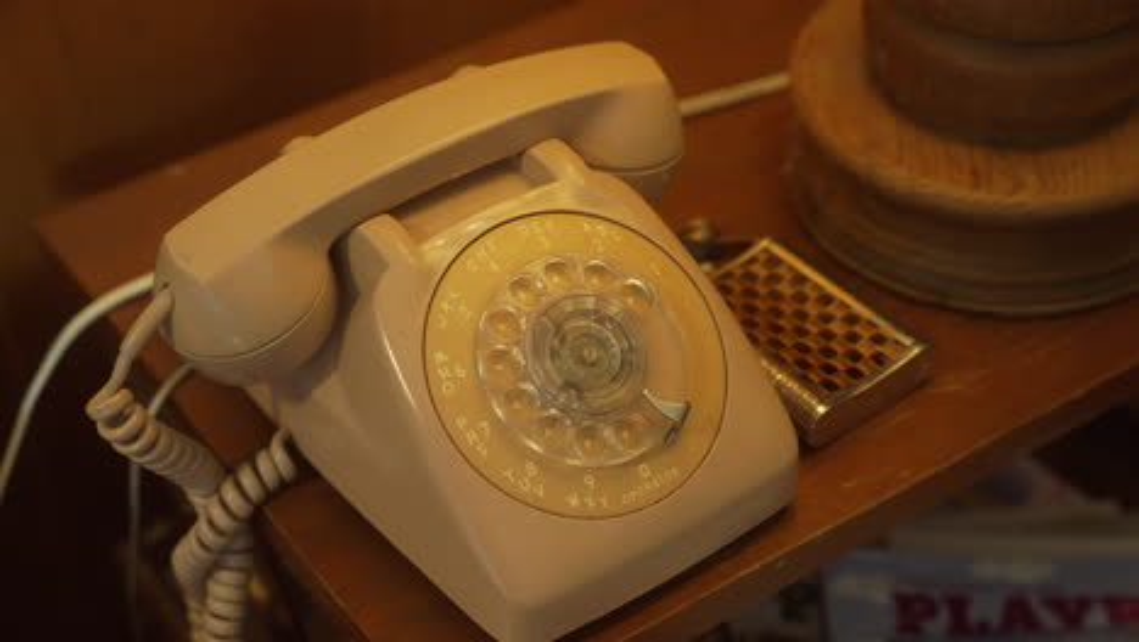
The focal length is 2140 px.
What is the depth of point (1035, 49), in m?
0.801
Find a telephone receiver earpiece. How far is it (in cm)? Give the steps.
Position in the image: (376, 171)
Opposite edges: (166, 327), (653, 64)
Apparent span = √((653 − 166)² + (327 − 64)²) = 553 px
True span ≈ 19.2 cm
Depth = focal length × true span ÷ apparent span = 2140 × 19.2 ÷ 553 = 74.3 cm
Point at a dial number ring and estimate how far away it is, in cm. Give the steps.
Position in the image: (500, 361)
Opposite edges: (473, 241), (670, 492)
Apparent span = √((670 − 473)² + (492 − 241)²) = 319 px
True span ≈ 11.1 cm
Depth = focal length × true span ÷ apparent span = 2140 × 11.1 ÷ 319 = 74.5 cm
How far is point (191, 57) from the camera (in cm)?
99.5
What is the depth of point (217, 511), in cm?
78.4
